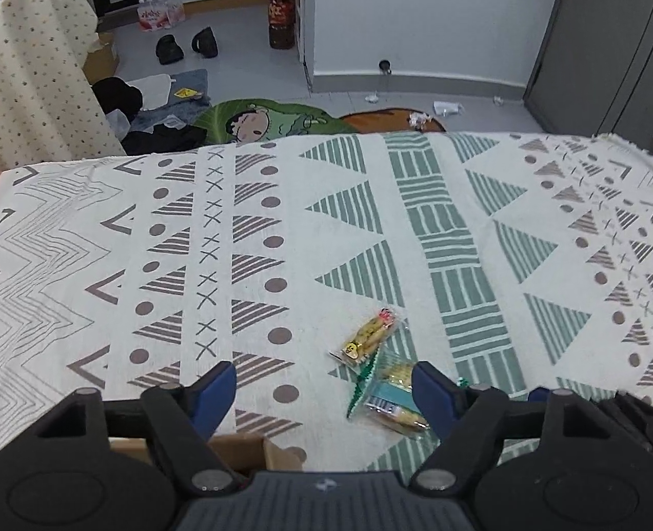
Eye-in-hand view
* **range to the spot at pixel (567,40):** 1043 millimetres
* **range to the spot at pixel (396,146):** 431 millimetres
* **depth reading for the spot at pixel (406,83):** 1331 millimetres
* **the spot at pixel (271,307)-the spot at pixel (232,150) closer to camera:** The spot at pixel (271,307)
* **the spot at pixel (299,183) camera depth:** 394 millimetres
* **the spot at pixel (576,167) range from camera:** 423 millimetres
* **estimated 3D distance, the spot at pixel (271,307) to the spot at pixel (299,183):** 148 millimetres
